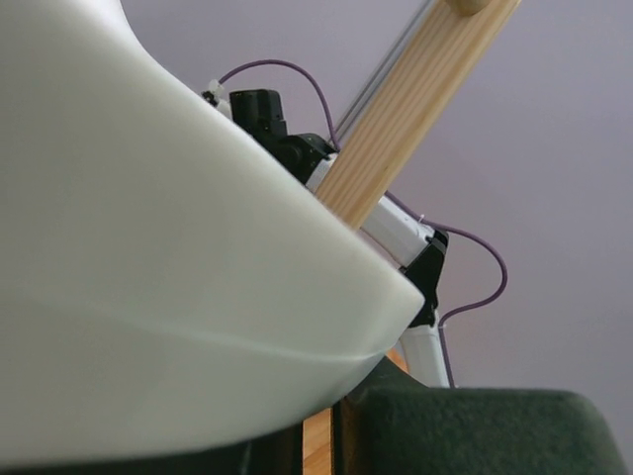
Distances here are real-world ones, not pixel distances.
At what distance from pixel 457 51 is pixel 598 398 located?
81.3cm

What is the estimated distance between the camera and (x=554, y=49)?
28.59 inches

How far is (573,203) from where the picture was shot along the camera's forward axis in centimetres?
74.2

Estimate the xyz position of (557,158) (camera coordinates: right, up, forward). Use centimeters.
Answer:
(45.7, 15.9, 74.6)

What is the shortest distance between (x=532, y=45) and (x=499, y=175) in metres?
0.26

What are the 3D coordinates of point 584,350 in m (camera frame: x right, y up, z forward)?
(0.522, -0.221, 0.763)

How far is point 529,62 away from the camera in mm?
747

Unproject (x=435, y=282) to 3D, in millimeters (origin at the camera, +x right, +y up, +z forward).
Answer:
(146, -55, 499)

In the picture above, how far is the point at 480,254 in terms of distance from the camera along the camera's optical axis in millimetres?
842

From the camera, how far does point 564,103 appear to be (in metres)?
0.73

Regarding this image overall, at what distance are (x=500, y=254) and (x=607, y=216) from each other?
20.1 centimetres

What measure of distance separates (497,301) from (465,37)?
0.70 m

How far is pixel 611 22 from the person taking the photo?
0.69 m

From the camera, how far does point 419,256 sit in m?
0.49

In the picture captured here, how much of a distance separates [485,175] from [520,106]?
0.15 metres

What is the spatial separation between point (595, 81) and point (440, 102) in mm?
642

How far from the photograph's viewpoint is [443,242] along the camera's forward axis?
500mm

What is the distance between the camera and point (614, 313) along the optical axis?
731 mm
